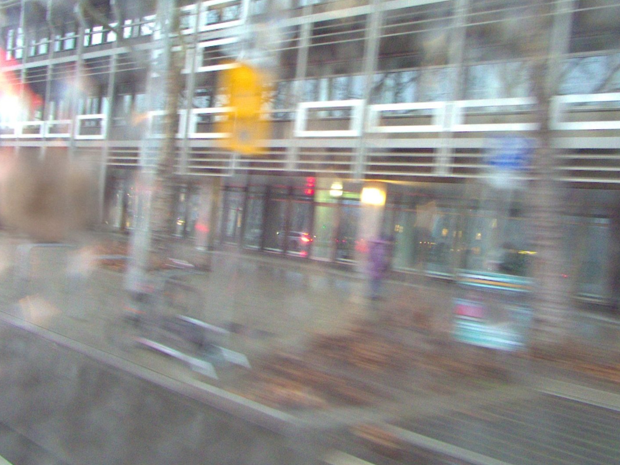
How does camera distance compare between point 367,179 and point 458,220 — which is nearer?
point 367,179

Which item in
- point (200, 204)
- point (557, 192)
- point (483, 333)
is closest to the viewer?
point (483, 333)

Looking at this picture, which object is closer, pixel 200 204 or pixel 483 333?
pixel 483 333

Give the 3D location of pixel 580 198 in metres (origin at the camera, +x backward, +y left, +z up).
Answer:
(-13.34, -8.17, 0.99)

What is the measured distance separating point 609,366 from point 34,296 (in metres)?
8.86

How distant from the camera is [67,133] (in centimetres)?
2282

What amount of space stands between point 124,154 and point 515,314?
63.4 ft

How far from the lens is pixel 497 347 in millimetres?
5351

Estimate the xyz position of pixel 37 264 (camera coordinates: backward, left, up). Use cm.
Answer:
(-1030, 664, -75)

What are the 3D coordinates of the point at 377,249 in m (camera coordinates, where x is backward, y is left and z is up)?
(-10.27, -1.59, -0.39)

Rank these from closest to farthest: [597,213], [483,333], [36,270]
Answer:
[483,333], [36,270], [597,213]

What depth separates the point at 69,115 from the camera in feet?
74.9

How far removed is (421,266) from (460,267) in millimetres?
1375

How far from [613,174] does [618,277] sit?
4.02 metres

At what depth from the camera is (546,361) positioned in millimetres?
6161

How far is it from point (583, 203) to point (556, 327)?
29.8 ft

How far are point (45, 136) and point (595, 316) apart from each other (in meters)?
24.4

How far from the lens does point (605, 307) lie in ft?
45.2

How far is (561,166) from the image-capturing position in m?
6.84

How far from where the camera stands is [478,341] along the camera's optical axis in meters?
5.42

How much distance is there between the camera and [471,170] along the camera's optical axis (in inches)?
509

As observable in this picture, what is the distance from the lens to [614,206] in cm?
1396

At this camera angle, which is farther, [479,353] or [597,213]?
[597,213]
